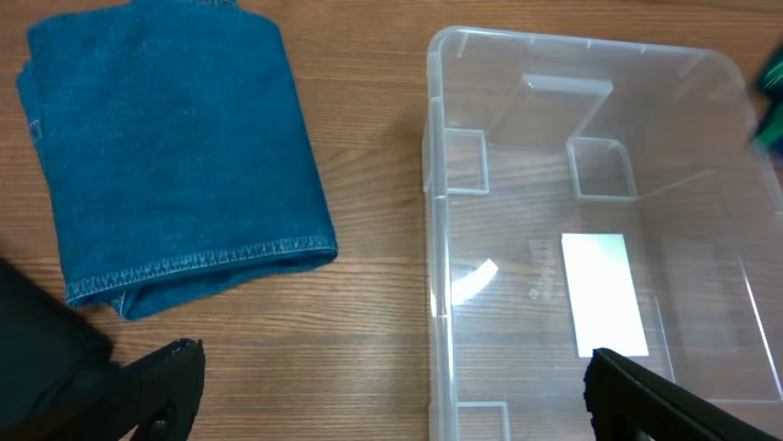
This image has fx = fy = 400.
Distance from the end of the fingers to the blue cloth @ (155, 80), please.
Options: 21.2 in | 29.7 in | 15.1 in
15.1 in
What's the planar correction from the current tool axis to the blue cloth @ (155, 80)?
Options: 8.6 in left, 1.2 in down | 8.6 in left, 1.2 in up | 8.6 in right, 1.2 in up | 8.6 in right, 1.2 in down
8.6 in left, 1.2 in up
